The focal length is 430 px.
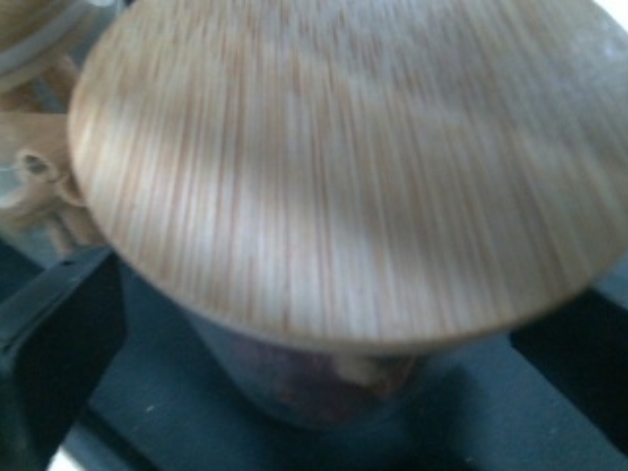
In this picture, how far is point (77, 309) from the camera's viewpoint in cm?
7.0

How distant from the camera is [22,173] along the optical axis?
0.10 metres

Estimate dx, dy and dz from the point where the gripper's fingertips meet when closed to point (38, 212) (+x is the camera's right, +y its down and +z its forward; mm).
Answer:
(-77, -13, 1)

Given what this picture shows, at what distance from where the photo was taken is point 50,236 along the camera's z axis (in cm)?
12.2

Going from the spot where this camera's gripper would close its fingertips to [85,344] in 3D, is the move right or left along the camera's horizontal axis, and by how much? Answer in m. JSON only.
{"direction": "left", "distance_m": 0.040}

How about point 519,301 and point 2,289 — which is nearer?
point 519,301

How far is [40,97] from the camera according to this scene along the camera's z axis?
84mm

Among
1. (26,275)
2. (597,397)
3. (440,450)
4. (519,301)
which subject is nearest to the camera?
(519,301)

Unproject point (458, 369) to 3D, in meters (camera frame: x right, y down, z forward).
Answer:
(0.040, 0.037, 0.122)

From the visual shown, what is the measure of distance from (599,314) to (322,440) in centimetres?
7.0

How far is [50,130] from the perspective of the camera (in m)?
0.09

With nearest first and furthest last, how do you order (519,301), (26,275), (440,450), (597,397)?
(519,301) → (597,397) → (440,450) → (26,275)

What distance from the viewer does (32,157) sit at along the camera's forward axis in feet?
0.32

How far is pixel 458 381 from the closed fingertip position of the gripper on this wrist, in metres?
0.05

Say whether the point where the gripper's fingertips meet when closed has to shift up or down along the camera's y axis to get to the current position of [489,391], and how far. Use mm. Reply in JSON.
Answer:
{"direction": "down", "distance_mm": 36}

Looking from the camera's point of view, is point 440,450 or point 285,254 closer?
point 285,254

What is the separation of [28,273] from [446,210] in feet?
0.46

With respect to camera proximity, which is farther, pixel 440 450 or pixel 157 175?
pixel 440 450

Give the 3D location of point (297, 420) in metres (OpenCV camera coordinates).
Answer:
(-0.004, 0.047, 0.107)

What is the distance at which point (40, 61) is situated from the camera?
78 mm

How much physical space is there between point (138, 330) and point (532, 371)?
113 millimetres

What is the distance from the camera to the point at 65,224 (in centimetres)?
11.9

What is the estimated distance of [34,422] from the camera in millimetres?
59

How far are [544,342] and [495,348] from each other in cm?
3.8

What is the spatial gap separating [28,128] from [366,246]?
8.7 centimetres

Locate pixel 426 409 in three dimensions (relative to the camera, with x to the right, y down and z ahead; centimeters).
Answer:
(3.0, 4.6, 11.7)
